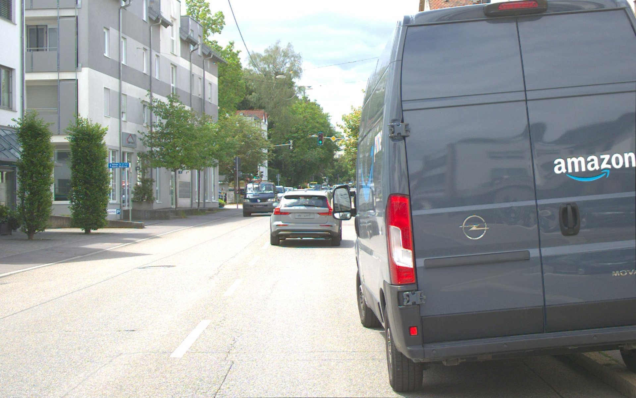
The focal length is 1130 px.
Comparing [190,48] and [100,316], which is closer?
[100,316]

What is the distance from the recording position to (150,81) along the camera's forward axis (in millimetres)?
61111

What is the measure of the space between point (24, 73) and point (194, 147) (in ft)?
60.1

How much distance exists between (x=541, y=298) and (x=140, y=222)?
133ft

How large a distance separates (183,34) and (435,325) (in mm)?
64352

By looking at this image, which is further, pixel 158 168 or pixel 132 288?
pixel 158 168

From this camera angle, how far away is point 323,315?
14.0 metres

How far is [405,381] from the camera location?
7.87m

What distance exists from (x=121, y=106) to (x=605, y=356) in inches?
1950

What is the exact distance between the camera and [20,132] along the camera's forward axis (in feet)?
139

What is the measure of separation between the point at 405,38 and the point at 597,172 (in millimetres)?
1536

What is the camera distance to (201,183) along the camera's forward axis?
7403cm

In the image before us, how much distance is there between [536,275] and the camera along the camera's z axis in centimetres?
743

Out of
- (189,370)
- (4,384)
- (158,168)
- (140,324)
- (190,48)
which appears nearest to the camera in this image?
(4,384)

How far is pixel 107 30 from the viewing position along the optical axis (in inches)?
2092

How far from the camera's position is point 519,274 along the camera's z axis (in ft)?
24.3

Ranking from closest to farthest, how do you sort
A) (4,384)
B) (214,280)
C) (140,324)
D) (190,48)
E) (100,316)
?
(4,384) → (140,324) → (100,316) → (214,280) → (190,48)

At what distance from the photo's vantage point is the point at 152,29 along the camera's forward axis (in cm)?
6172

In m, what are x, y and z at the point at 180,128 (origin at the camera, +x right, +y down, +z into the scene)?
(-7.11, -3.43, 59.45)

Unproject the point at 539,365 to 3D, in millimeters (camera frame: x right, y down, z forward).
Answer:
(1628, 1234, 8253)

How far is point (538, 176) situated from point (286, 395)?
255 centimetres

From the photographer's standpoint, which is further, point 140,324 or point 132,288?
point 132,288

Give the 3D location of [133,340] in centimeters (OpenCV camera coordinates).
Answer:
(-190, 150, 1180)
